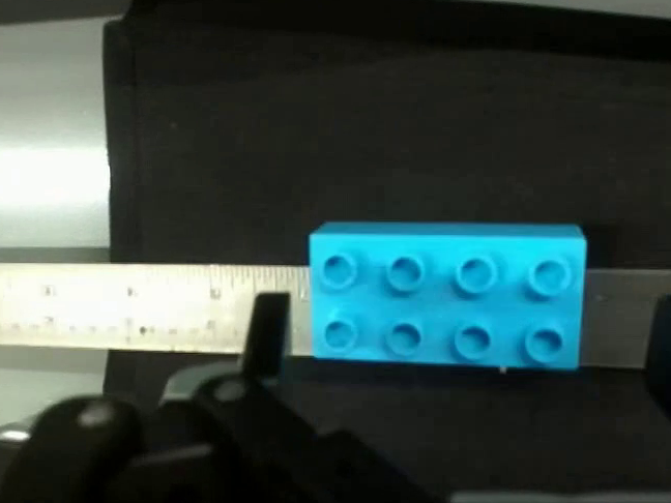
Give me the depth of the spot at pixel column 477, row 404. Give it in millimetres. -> 225 mm
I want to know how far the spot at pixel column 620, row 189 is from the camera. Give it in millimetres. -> 212 mm
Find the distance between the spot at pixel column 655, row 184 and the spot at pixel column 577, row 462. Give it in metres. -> 0.083 m
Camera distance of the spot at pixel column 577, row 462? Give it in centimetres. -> 22.1 cm
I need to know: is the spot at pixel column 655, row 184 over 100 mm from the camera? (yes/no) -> yes
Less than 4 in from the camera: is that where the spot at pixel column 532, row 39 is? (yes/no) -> no
